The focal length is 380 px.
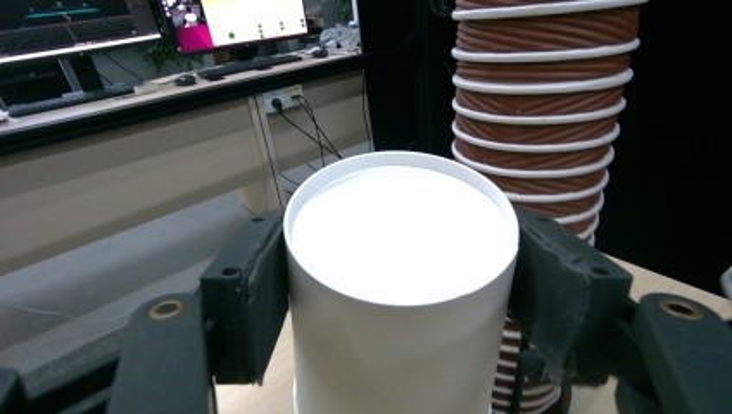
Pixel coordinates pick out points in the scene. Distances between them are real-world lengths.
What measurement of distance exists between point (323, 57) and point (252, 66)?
293 mm

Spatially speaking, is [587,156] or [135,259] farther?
[135,259]

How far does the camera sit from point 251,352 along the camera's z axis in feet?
0.24

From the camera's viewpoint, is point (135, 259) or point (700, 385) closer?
point (700, 385)

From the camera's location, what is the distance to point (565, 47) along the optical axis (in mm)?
161

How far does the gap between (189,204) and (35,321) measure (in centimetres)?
75.4

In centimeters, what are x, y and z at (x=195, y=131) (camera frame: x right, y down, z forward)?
(-61.5, -27.3, 136.1)

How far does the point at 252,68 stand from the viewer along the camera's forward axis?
59.95 inches

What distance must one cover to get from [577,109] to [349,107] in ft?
5.19

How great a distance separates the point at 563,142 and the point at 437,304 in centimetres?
14.3

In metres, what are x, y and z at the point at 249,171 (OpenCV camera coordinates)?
(-0.470, -0.143, 1.532)

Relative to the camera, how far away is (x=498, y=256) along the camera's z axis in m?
0.08

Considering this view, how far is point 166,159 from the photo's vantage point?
52.73 inches

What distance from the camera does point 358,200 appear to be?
3.75 inches

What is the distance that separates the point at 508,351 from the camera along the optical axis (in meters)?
0.24

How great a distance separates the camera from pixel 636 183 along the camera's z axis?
0.76 metres

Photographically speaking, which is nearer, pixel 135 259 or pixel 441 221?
pixel 441 221

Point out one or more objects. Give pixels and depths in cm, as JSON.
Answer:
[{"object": "wall socket", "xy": [285, 97], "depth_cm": 148.2}, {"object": "long desk", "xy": [175, 95], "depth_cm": 85.5}]
